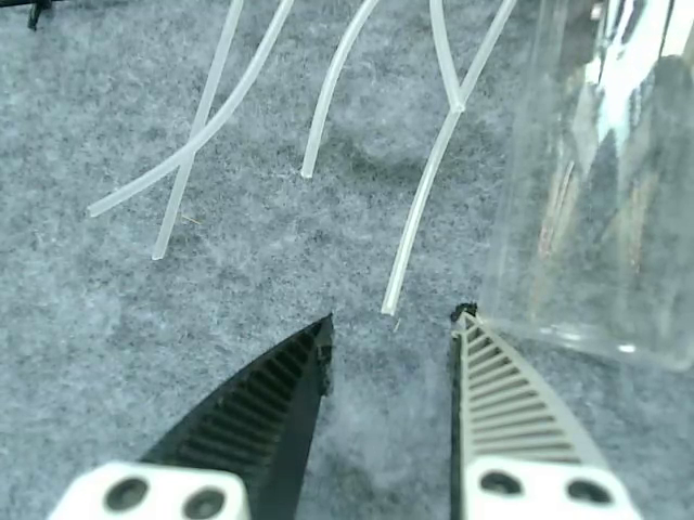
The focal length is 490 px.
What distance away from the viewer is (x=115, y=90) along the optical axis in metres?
0.151

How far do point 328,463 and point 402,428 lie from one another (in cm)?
2.3

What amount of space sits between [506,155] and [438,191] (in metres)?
0.020

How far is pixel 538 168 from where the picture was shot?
0.130 metres

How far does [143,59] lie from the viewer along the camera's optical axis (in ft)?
0.492

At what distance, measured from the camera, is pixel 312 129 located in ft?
0.459

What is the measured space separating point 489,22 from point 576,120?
0.036 meters

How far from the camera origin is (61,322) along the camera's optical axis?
0.150 meters

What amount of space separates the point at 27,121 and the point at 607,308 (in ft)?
0.590

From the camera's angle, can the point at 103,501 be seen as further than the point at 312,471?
No

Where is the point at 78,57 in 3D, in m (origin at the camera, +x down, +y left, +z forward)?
(-0.063, 0.084, 0.154)

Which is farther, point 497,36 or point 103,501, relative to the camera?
point 497,36

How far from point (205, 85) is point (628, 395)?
0.144m

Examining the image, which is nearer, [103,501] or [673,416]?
[103,501]

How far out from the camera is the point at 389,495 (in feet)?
0.432

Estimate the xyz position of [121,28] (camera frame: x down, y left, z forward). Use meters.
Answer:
(-0.071, 0.069, 0.152)

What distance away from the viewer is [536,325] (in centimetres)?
12.8

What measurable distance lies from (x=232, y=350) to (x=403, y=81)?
0.090m

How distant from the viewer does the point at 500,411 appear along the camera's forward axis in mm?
93

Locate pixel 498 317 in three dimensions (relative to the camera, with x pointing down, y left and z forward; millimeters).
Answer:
(16, -40, 130)

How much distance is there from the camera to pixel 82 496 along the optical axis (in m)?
0.072
